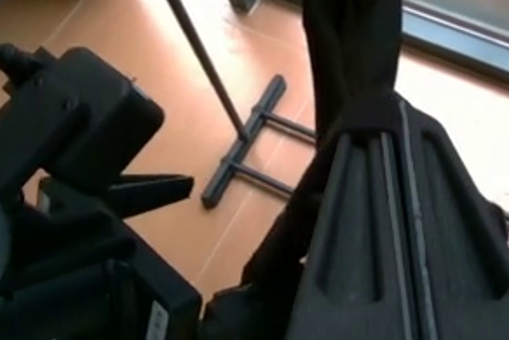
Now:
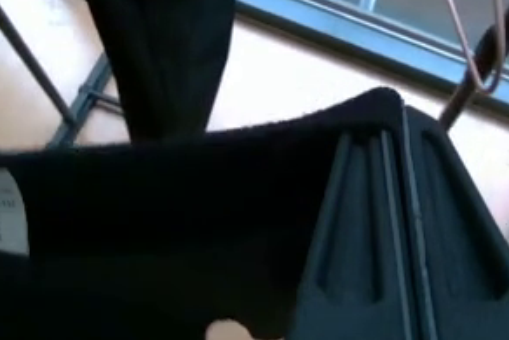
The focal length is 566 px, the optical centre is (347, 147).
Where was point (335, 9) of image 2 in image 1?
[491, 37]
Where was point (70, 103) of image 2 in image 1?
[245, 122]
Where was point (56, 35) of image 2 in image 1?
[236, 62]
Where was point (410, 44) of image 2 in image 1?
out of view
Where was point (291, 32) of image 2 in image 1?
[446, 59]
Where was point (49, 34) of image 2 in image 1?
[230, 61]
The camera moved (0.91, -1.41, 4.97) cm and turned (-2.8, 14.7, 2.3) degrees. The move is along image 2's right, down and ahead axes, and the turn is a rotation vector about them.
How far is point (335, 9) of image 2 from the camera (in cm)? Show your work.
Match in image 1: (491, 37)
Lens distortion: small
With the camera's turn undone = (491, 37) rotated by (2.8, -14.7, -2.3) degrees = (339, 9)
Shift in x = 339 - 335 = 4 px, too small to triangulate
Depth by eye ≈ 148.4 cm
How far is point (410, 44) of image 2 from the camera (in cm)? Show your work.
Match in image 1: out of view, so can't triangulate
Depth by eye ≈ 149.0 cm
